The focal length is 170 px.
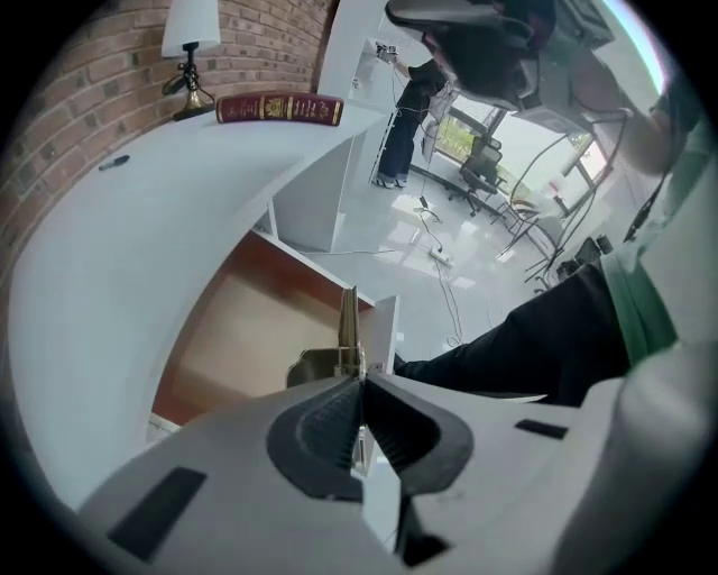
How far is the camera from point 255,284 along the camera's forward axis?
0.940ft

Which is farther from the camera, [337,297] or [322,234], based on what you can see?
[322,234]

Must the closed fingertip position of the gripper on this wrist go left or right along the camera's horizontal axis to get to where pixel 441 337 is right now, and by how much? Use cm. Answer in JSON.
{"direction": "right", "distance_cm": 48.8}

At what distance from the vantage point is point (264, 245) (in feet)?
0.808

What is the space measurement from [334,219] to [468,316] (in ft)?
3.616

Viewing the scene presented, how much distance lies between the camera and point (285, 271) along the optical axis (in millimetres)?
295

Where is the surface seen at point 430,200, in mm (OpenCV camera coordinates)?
(785, -998, 1719)

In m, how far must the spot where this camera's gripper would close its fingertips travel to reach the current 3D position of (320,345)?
0.260

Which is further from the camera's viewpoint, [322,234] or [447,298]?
[447,298]

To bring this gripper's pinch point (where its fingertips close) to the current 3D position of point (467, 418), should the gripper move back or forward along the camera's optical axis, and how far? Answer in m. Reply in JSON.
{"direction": "back", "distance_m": 0.063}

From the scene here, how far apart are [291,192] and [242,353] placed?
0.747m

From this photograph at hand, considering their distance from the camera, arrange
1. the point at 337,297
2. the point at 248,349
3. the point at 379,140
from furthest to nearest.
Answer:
the point at 379,140 → the point at 337,297 → the point at 248,349

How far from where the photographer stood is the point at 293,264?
275 mm

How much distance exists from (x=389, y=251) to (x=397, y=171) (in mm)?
880

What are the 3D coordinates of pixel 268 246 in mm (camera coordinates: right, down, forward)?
(-148, -67, 247)

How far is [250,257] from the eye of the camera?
0.272 m

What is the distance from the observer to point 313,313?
0.351 meters

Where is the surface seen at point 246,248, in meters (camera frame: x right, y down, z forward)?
(-0.198, -0.068, 0.254)

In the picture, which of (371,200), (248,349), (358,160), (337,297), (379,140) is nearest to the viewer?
(248,349)

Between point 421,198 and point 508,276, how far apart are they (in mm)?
1303

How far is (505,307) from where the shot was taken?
4.144ft

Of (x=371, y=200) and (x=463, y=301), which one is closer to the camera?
(x=463, y=301)

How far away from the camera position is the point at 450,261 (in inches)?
50.23

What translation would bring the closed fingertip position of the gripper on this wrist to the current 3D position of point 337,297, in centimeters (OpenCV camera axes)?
(-5.7, -3.5, 22.8)

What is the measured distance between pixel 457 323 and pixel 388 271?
1.933 ft

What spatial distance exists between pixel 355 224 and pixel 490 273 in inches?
54.09

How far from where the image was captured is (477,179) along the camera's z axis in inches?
62.54
